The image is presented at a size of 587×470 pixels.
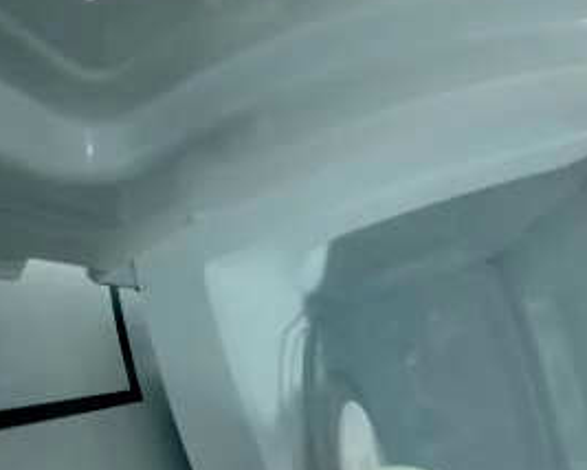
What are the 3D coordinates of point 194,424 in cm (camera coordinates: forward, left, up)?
(10.2, 3.7, -6.3)

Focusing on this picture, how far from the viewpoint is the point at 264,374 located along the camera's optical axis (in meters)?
0.12

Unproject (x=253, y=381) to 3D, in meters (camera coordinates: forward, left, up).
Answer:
(0.115, 0.016, -0.052)

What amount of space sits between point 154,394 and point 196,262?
0.07 m

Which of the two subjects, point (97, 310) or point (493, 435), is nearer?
point (97, 310)

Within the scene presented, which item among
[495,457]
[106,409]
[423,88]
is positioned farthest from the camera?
[495,457]

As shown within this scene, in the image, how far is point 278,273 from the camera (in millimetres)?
160

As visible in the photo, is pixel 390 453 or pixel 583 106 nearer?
pixel 583 106

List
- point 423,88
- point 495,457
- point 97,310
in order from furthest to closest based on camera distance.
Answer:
point 495,457 > point 97,310 > point 423,88

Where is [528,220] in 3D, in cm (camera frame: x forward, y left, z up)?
(19.4, -15.5, 1.8)

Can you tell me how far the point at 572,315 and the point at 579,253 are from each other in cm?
5.7

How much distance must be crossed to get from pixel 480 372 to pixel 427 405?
66mm

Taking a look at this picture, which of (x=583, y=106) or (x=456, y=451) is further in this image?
(x=456, y=451)

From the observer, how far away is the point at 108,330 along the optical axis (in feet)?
0.42

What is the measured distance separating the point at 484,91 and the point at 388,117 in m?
0.03

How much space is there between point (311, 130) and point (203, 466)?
0.11m

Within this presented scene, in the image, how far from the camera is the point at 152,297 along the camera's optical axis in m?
0.12

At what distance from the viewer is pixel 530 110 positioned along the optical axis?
86 millimetres

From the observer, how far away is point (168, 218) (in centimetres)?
10.3

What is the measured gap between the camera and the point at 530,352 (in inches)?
10.04

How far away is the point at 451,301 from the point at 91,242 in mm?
315

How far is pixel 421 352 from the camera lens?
1.007ft

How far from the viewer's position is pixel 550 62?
0.07m
